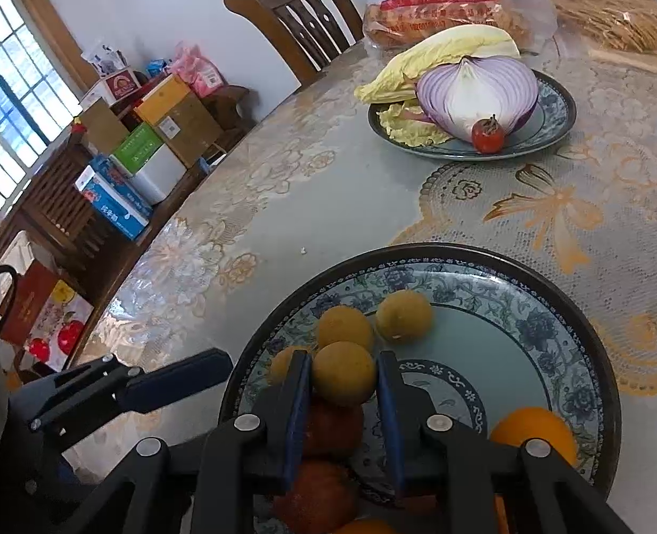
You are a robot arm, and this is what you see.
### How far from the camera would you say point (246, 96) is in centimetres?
146.5

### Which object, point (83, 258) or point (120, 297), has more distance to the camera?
point (83, 258)

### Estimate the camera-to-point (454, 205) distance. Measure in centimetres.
19.0

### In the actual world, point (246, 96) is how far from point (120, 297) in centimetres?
149.4

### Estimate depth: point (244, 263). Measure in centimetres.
23.1

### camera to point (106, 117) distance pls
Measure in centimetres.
119.0

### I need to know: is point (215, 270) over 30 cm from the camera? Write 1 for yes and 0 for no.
0

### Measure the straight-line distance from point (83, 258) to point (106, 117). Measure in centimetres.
73.9

